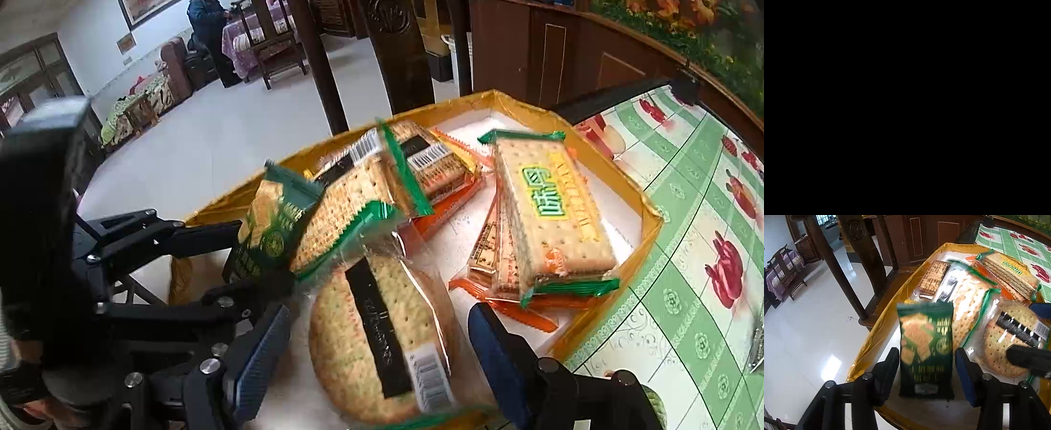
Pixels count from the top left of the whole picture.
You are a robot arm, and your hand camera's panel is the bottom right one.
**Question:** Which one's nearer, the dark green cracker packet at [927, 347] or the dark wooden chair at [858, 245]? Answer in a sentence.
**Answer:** The dark green cracker packet is closer.

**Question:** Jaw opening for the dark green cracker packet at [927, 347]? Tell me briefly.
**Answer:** Around 0.046 metres, I'd say.

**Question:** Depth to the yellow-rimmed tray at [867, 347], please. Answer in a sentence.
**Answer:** The depth is 0.113 metres.

